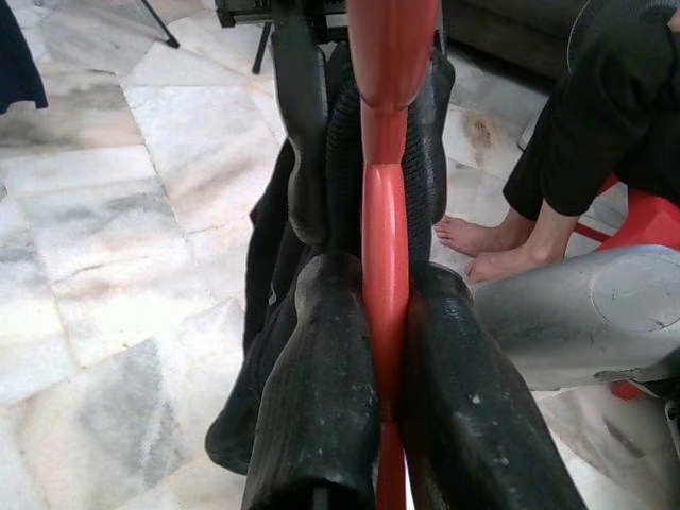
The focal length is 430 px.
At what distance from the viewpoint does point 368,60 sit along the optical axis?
6.7 cm

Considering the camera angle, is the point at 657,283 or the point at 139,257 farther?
the point at 139,257

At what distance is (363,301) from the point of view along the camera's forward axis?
0.077m

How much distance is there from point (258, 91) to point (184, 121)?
244 millimetres

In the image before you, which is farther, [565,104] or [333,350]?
[565,104]

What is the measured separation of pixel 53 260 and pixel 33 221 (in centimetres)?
11.5

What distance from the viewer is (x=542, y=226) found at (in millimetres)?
854

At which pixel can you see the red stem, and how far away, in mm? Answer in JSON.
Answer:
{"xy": [385, 267], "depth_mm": 77}

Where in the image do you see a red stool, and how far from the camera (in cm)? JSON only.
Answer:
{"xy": [638, 218], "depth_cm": 72.0}

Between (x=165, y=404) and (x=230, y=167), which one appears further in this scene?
(x=230, y=167)

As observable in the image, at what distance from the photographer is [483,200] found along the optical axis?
46.85 inches

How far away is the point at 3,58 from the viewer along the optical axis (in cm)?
84.2

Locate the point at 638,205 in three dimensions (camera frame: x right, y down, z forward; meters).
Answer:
(0.506, -0.082, 0.737)

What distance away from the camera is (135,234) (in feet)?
3.099

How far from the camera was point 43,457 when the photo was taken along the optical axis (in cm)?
70.4

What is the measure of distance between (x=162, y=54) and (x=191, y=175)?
47.5cm

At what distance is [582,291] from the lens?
273 mm

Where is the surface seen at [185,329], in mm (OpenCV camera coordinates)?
(-320, 154, 860)

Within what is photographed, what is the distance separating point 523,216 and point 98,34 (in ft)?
4.232
